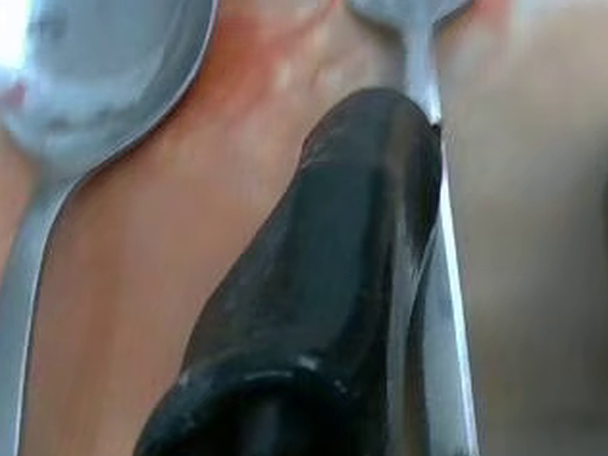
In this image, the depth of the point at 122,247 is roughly 112 mm.
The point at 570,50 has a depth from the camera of 111 mm.
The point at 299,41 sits 123 mm from the camera.
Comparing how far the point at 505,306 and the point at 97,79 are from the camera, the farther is the point at 97,79.
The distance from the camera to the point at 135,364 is 102 mm.
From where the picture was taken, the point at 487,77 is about 112 mm away.
